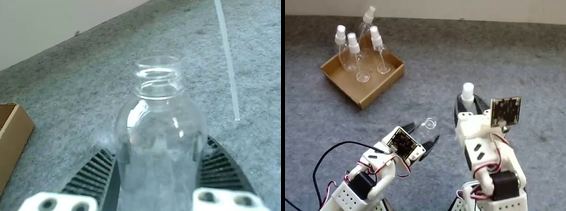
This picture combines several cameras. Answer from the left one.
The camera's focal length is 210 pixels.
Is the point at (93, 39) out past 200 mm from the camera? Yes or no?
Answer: yes
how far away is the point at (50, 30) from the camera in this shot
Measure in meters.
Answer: ~0.422 m
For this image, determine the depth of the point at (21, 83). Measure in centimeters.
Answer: ~36.0 cm
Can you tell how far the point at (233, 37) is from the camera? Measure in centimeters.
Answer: ~35.7 cm
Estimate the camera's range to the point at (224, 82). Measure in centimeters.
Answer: ~28.3 cm
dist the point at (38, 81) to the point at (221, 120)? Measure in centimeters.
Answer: ~29.8 cm
